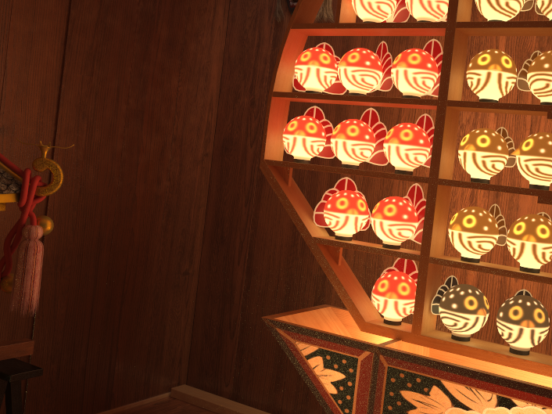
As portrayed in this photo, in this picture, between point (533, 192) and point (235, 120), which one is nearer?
point (533, 192)

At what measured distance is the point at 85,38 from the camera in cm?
260

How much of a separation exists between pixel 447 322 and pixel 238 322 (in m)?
1.41

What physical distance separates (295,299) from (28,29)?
1.43 metres

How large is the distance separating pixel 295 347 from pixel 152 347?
4.06ft

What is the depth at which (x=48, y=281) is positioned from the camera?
2.63m

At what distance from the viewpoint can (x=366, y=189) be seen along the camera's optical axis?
2738 mm

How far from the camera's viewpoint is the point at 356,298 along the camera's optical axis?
6.80 ft

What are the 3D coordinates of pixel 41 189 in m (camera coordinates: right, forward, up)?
(-0.60, 1.89, 0.05)

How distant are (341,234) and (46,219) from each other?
820mm

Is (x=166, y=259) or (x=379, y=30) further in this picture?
(x=166, y=259)

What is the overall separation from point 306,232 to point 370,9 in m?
0.70

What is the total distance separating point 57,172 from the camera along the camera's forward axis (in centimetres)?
189

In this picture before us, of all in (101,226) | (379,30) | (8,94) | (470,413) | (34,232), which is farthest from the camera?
(101,226)

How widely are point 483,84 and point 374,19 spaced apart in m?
0.44

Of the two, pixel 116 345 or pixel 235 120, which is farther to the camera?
pixel 235 120

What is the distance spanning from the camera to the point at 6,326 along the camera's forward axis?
8.31 ft

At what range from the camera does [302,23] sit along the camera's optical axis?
2.23 meters

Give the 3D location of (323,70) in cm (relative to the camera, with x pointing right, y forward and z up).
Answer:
(15, 214, 42)

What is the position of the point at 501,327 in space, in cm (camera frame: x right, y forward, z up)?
(59, 177, -32)

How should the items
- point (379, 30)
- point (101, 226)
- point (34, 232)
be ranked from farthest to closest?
1. point (101, 226)
2. point (379, 30)
3. point (34, 232)

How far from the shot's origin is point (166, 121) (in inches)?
117

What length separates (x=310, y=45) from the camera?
291 cm
